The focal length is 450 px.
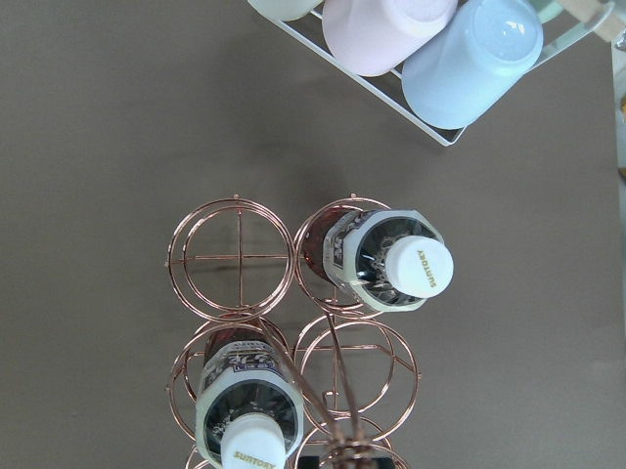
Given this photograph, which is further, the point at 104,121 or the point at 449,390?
the point at 449,390

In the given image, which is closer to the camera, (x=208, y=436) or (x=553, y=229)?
(x=208, y=436)

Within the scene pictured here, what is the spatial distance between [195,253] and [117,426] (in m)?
0.193

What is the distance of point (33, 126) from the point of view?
0.435 m

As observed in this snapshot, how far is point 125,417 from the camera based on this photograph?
45.9 cm

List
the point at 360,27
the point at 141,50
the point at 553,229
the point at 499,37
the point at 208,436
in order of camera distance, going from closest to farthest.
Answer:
1. the point at 208,436
2. the point at 499,37
3. the point at 360,27
4. the point at 141,50
5. the point at 553,229

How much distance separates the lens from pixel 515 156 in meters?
0.457

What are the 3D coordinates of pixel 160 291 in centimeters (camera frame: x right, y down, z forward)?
(-15.1, 5.4, 45.2)

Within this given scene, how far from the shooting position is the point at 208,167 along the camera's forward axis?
44.5 centimetres

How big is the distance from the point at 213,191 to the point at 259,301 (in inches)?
4.64

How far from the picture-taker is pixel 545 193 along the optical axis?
1.512ft

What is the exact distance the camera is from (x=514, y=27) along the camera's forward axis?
29.6cm

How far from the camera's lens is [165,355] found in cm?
45.6

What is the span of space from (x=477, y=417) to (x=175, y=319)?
32.7 centimetres

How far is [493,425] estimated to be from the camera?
0.475m

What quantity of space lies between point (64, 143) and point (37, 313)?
0.169 metres

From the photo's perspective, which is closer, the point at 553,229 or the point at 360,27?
the point at 360,27

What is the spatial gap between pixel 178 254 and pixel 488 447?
0.378 m

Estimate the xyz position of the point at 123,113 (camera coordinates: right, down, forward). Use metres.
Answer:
(-0.183, -0.119, 0.438)

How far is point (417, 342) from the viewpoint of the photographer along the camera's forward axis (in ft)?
1.529

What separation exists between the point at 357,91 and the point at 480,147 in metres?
0.135

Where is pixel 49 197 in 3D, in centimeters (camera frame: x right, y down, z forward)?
(-25.6, -3.8, 44.0)

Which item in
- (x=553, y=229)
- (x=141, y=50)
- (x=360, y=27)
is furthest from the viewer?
(x=553, y=229)
